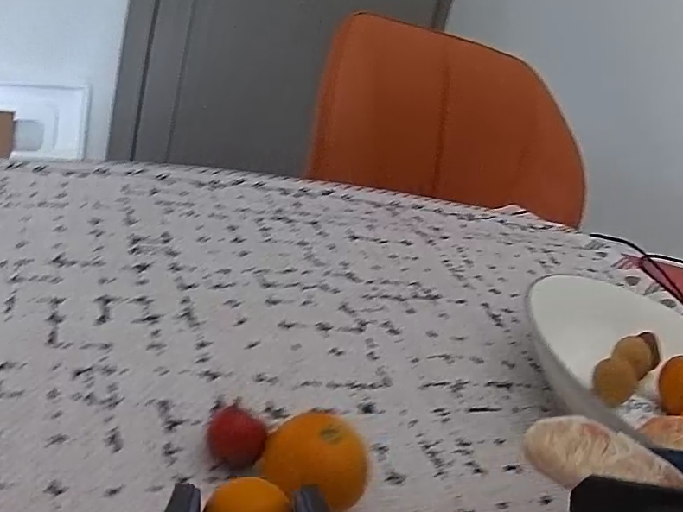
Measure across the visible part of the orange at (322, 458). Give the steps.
Physical size ≈ 3.6 cm
Opposite edges: (269, 439), (368, 476)
Size in the image = √((368 − 269)² + (476 − 439)²) = 106 px
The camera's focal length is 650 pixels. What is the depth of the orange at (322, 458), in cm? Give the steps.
Distance = focal length × physical size / size in the image = 650 × 3.6 / 106 = 22.1 cm
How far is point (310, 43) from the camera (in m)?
1.606
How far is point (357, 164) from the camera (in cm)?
74.0
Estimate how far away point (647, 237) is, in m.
1.042
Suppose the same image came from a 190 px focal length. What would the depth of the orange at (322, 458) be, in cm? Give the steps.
Distance = focal length × physical size / size in the image = 190 × 3.6 / 106 = 6.5 cm
